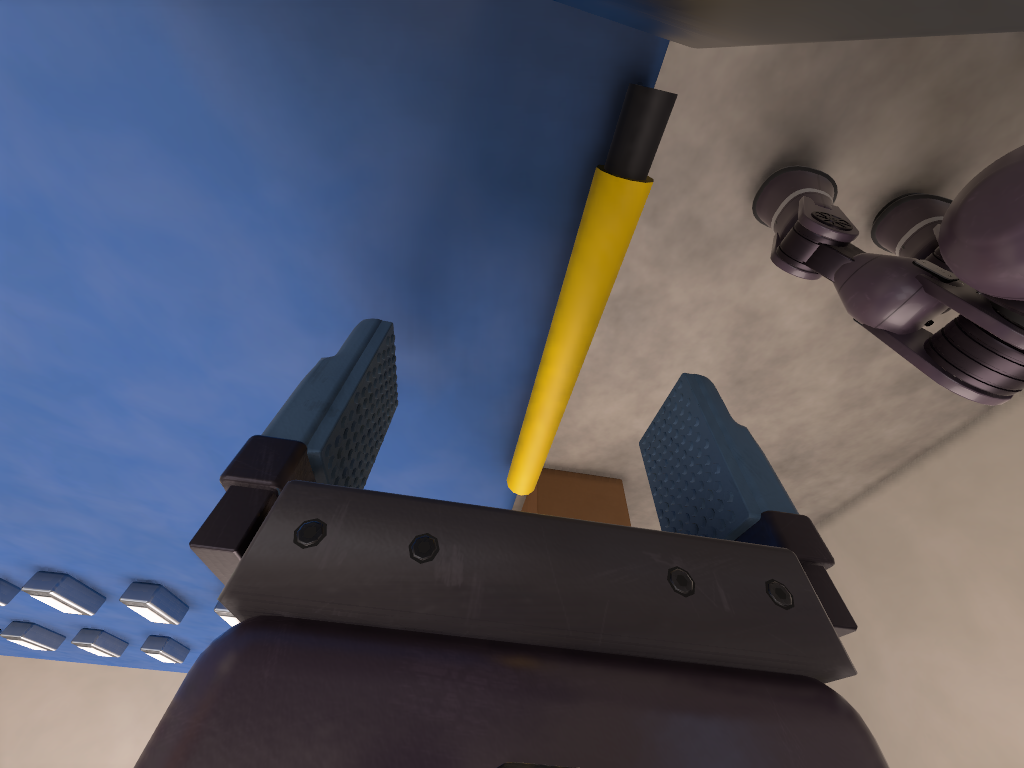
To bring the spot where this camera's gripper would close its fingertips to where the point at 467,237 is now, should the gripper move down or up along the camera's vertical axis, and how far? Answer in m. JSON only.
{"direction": "up", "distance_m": 0.050}

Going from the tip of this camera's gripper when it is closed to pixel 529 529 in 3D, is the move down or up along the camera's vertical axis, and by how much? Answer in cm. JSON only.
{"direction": "down", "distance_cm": 2.4}

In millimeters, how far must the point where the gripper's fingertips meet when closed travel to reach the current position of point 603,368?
1013

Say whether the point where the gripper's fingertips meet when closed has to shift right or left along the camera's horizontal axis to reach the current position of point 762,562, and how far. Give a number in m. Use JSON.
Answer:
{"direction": "right", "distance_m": 0.039}

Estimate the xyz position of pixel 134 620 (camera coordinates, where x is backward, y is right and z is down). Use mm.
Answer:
(-454, -467, 292)

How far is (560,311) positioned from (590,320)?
1.0 cm

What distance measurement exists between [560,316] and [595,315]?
0.038 feet

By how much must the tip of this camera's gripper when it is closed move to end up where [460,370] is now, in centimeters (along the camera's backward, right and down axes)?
(-2.7, -2.9, -0.8)

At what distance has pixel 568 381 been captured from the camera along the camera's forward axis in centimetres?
13.9

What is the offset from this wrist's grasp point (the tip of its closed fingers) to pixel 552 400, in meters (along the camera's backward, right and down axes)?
(-0.014, 0.009, 0.005)

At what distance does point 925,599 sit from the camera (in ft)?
3.990

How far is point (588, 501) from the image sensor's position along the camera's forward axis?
1369 mm

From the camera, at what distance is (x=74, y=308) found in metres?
0.147

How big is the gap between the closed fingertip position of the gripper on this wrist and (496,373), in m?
0.031

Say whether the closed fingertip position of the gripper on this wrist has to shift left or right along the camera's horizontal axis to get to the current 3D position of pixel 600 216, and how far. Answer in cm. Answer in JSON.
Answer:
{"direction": "right", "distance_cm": 1.7}

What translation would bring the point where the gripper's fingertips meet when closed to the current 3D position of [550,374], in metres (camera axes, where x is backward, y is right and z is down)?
(-0.007, 0.008, -0.005)

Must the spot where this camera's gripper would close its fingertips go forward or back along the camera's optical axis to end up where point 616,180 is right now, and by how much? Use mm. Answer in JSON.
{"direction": "back", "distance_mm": 38}

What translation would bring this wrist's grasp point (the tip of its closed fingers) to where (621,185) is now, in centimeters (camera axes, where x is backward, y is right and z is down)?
(3.7, 2.1, -5.3)

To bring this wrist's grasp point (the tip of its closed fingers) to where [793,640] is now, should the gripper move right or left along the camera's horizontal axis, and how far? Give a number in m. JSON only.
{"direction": "right", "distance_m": 0.038}

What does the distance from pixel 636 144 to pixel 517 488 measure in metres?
0.153
